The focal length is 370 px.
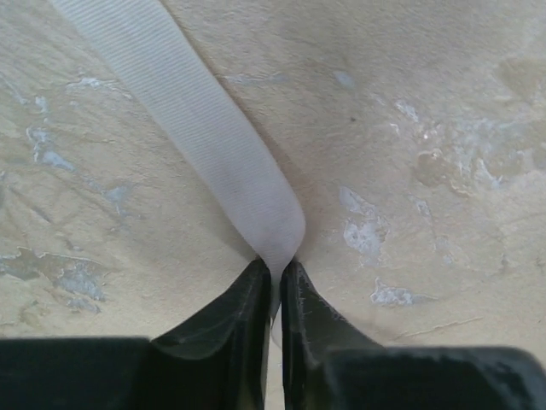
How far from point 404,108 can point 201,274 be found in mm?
102

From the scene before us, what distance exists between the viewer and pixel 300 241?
5.60 inches

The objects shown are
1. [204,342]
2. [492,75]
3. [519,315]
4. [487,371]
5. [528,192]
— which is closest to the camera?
[487,371]

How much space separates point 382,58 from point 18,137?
0.119 meters

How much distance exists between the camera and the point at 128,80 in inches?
4.42

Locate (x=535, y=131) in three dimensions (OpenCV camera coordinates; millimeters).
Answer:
(85, -24, 112)

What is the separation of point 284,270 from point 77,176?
0.079 metres

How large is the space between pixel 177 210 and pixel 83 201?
3.4cm

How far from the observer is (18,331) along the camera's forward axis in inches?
7.26

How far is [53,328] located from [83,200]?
3.27 inches

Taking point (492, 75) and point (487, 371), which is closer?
point (487, 371)

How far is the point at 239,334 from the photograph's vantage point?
3.00 inches

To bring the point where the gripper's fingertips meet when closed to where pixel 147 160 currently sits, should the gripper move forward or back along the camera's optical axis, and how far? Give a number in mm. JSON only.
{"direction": "back", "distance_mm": 22}

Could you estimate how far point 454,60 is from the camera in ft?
0.336

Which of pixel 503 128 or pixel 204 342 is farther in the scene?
pixel 503 128

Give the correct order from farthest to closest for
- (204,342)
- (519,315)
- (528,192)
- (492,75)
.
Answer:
(519,315), (528,192), (492,75), (204,342)

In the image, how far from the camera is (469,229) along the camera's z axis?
0.135 m

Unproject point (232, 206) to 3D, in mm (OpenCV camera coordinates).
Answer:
(-14, 0, 135)

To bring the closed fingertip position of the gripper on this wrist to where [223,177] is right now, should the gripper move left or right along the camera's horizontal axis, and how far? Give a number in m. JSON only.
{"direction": "left", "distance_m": 0.019}

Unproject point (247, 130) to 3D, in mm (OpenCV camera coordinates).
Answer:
(-8, -24, 118)

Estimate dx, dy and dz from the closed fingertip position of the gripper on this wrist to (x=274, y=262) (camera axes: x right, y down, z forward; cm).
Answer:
(-0.2, -0.2, 0.0)

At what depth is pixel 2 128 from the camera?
0.124 meters

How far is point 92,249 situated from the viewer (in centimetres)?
15.1

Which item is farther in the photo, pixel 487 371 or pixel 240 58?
pixel 240 58

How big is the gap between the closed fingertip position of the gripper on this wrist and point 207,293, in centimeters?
3.6

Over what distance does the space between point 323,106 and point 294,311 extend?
0.062 m

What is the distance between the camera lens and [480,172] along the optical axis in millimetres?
121
